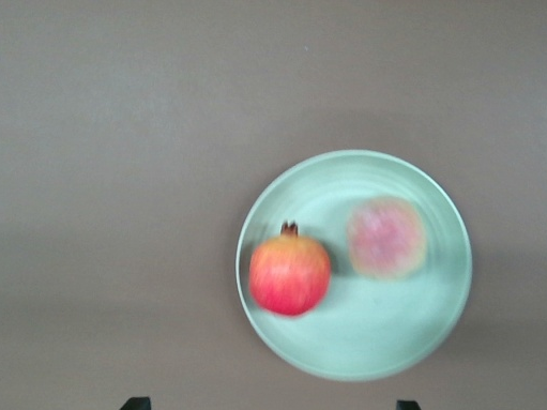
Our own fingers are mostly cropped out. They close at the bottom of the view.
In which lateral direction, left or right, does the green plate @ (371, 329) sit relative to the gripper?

Right!

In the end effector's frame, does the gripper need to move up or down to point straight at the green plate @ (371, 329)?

It's down in the gripper's frame.

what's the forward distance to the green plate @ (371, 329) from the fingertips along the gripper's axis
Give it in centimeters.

Looks like 26.3 centimeters.

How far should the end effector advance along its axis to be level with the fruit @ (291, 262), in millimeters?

186 millimeters forward.

